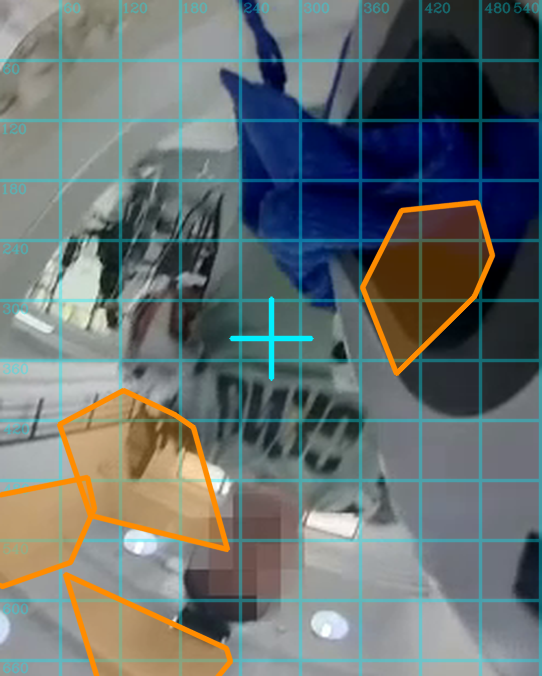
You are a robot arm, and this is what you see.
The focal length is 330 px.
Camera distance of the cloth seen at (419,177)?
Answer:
8.5 centimeters.
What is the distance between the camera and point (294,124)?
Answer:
8.3 centimeters.
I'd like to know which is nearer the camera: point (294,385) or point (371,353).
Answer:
Point (371,353).
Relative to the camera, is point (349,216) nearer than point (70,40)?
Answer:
Yes.
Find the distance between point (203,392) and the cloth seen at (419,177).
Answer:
52.0 centimeters.
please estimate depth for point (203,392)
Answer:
56.5 centimeters.
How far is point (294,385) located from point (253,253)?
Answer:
20.4 centimeters.
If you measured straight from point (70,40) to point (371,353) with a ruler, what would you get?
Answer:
27.3 centimeters.
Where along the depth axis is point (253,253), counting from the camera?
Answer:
50.5 centimeters.
